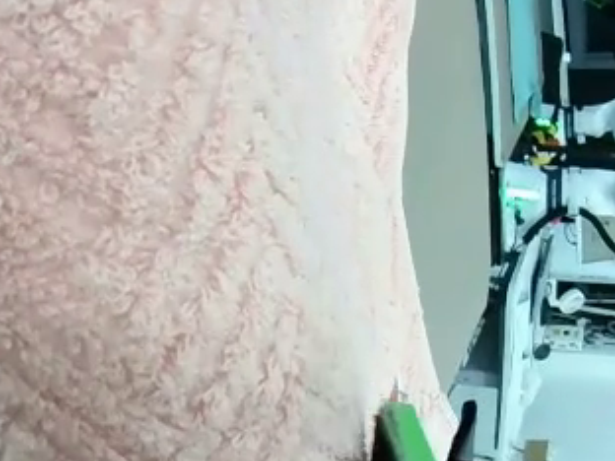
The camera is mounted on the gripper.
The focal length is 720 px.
[INFO] sensor-to-spot at pixel (4, 322) distance: 103 mm
[INFO] nearest pick (the spot at pixel (365, 414), the spot at pixel (588, 458)): The spot at pixel (365, 414)
[INFO] 3D dist the spot at pixel (71, 324) to the spot at pixel (588, 458): 3991 mm
[INFO] closest to lens, the spot at pixel (71, 324) or the spot at pixel (533, 111): The spot at pixel (71, 324)
[INFO] closer: the spot at pixel (608, 115) or the spot at pixel (245, 233): The spot at pixel (245, 233)
